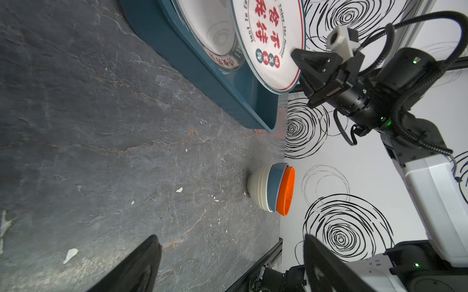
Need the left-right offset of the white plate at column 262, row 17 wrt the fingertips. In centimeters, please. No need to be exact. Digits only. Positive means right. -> +5
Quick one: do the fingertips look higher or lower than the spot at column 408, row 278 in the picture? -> Higher
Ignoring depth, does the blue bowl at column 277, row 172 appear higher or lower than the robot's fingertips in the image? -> Higher
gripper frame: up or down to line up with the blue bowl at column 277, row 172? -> down
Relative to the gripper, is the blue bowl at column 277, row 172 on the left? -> No
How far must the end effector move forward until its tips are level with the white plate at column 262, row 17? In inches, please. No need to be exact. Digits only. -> 9
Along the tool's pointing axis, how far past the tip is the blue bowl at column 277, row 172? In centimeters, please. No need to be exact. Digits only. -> 25
